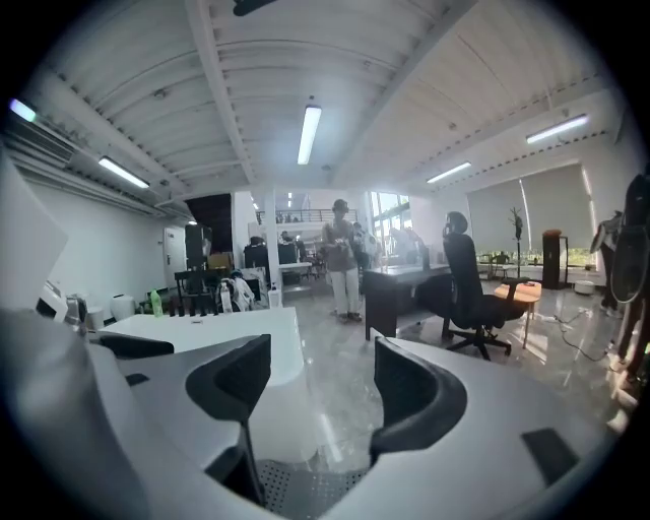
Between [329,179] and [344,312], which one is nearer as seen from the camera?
[344,312]

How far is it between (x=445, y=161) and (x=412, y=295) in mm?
3215

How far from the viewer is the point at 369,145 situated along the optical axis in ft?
8.04

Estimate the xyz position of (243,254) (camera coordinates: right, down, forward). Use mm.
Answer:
(-2059, -220, 3745)

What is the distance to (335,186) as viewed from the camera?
3.74 meters

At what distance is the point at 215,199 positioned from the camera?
337.8 cm

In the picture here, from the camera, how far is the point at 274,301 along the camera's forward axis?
104.8 centimetres

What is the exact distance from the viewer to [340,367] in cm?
112.2

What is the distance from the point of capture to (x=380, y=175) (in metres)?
3.60

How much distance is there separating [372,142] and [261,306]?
149.62 inches

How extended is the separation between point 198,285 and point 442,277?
4.18 metres

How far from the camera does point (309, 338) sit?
5.373 ft

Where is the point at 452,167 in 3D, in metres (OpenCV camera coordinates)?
(3.132, -2.311, 2.687)

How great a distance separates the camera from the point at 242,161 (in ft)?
7.39

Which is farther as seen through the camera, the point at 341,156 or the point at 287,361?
the point at 341,156

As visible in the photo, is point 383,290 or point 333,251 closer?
point 383,290

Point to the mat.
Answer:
(296, 492)

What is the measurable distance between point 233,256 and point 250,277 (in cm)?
98.2

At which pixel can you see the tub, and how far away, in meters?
(282, 355), 0.527 meters
